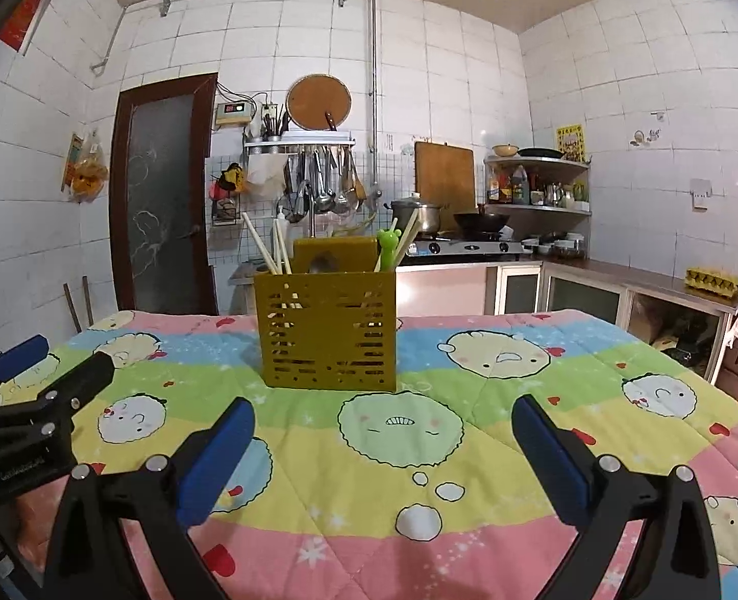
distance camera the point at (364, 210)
170 cm
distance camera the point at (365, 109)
160 cm
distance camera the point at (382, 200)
173 cm
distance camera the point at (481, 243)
146 cm
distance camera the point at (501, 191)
189 cm
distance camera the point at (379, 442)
24 cm
